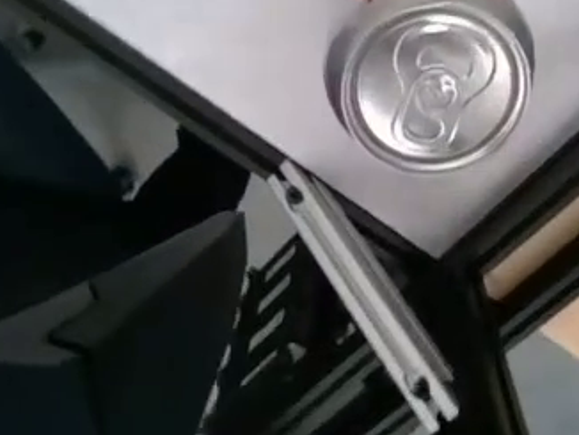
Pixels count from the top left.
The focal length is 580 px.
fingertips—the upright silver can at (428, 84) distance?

6.5 centimeters

